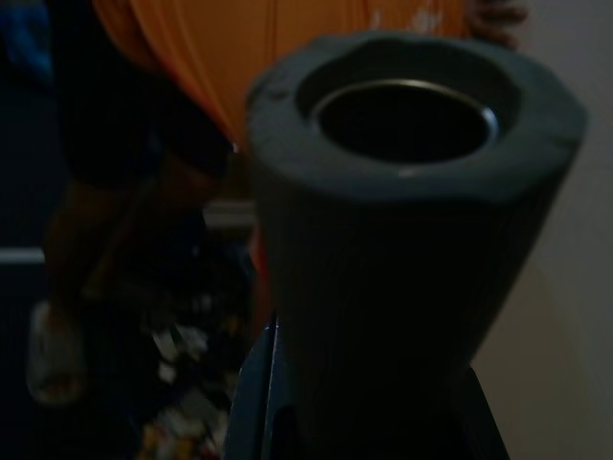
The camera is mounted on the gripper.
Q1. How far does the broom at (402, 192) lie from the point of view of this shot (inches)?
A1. 1.6in

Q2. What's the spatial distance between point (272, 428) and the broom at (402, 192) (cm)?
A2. 4.7cm

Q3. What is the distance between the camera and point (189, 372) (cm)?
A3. 81.7cm

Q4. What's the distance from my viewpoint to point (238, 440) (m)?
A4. 0.063m

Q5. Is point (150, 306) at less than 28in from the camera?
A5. no

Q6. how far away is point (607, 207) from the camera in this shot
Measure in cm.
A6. 39.2cm

